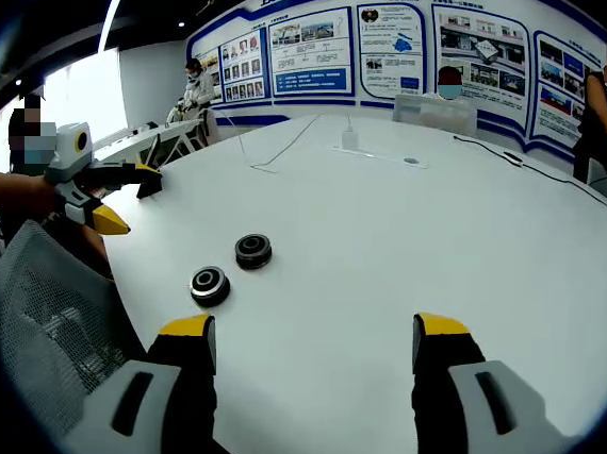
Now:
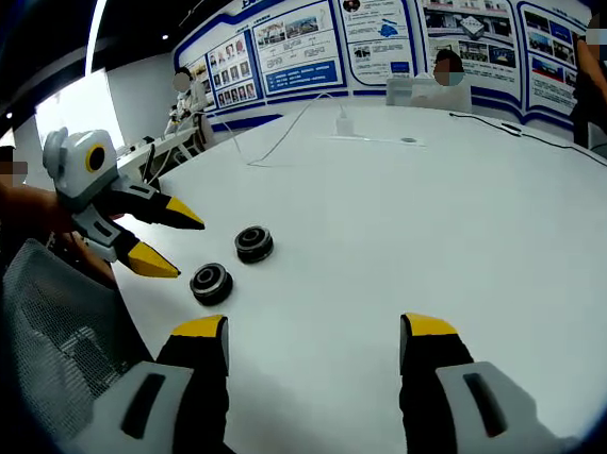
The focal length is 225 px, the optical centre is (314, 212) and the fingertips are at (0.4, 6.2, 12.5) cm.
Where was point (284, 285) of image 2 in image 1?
[281, 295]
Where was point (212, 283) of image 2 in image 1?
[211, 286]
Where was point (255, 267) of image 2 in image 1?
[253, 274]
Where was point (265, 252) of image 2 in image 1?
[264, 260]
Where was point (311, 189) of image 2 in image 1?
[313, 202]
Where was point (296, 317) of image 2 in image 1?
[291, 326]
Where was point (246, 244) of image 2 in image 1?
[246, 251]
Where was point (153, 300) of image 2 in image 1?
[150, 296]
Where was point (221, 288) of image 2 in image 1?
[219, 292]
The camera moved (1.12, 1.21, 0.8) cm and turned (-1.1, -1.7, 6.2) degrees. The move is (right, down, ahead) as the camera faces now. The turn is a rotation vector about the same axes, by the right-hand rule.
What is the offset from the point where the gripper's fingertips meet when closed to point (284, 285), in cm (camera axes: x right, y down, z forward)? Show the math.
Same point in image 1: (281, 295)
Lens distortion: small
Without the rotation = (281, 295) rotated by (1.1, 1.7, -6.2) degrees = (297, 293)
Disparity in x = 297 - 284 = 13 px
Pixels from centre = 297 - 314 = -17 px
Depth = (focal length · move right - pixels from centre · move ahead) / disparity = (225 · 1.12 - (-17) · 0.8) / 13 = (252 - (-13.6)) / 13 = 265.6 / 13 = 20.4 cm
Right of the camera ≈ -2.8 cm
Down from the camera ≈ 7.0 cm
From the fingertips = (right, down, depth) - fingertips = (-2.8, 7.0, 20.4) - (0.4, 6.2, 12.5) = (-3.2, 0.8, 7.9) cm
Is that point where the fingertips would close? no
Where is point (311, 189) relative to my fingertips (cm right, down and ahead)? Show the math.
Same point in image 1: (313, 202)
Lens distortion: small
Without the rotation = (313, 202) rotated by (1.1, 1.7, -6.2) degrees = (318, 197)
Disparity in y = 197 - 189 = 8 px, too small to triangulate
Estimated depth ≈ 35.7 cm
Right of the camera = (x - centre x) · depth / focal length = (311 - 314) · 35.7 / 225 = -0.5 cm
Down from the camera = (y - centre y) · depth / focal length = (189 - 212) · 35.7 / 225 = -3.6 cm
From the fingertips = (right, down, depth) - fingertips = (-0.5, -3.6, 35.7) - (0.4, 6.2, 12.5) = (-0.9, -9.8, 23.2) cm
Is that point where the fingertips would close? no
